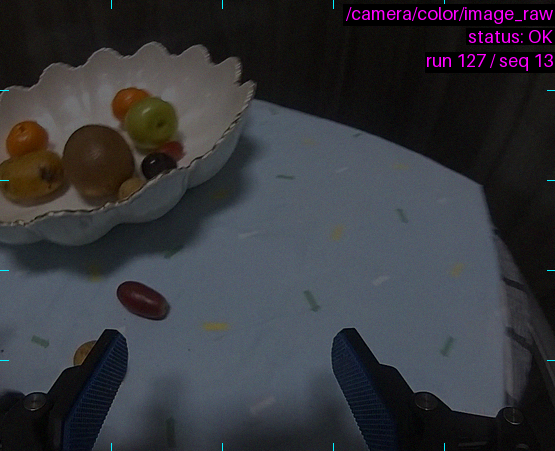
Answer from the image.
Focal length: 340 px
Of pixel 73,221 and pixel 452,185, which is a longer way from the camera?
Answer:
Of pixel 73,221 and pixel 452,185, the camera is farther from pixel 452,185.
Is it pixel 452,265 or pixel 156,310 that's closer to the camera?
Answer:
Comparing pixel 452,265 and pixel 156,310, the smaller distance from the camera belongs to pixel 156,310.
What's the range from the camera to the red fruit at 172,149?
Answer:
The camera is separated from the red fruit at 172,149 by 10.6 in.
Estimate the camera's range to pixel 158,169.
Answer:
From the viewpoint of this photo, pixel 158,169 is 9.4 in away.
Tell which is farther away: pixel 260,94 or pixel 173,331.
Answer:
Of pixel 260,94 and pixel 173,331, the one farther from the camera is pixel 260,94.
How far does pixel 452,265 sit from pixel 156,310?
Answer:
Going straight from pixel 156,310 to pixel 452,265 covers 8.2 in.
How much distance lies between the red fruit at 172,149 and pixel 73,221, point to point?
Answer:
The distance separating the red fruit at 172,149 and pixel 73,221 is roughly 5.2 in.
